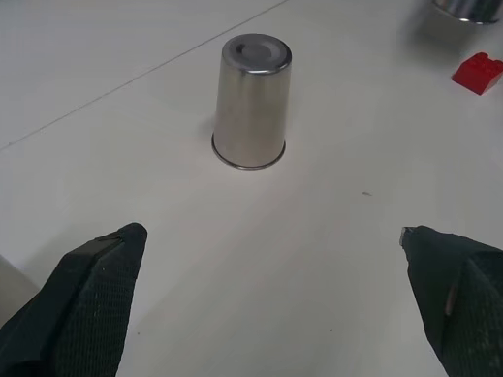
Width across the small red block located at (479,73), please.
0.035 metres
